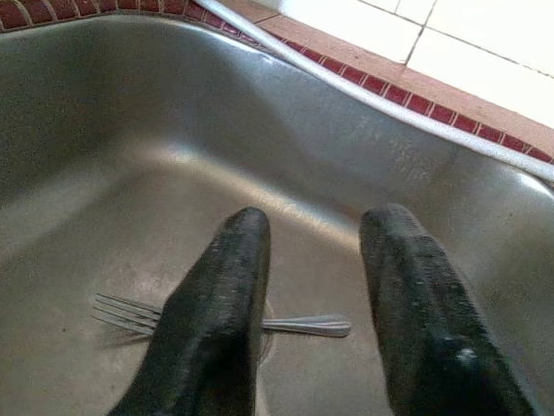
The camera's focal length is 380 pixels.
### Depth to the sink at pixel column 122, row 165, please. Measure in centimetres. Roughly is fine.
36 cm.

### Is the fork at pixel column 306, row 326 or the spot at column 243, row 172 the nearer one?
The fork at pixel column 306, row 326.

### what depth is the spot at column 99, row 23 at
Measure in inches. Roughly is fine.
11 in.

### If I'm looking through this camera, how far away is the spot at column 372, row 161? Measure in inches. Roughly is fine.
12 in.

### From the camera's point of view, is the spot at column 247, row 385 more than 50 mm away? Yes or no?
Yes.

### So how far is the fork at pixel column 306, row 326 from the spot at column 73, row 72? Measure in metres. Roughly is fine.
0.27 m.

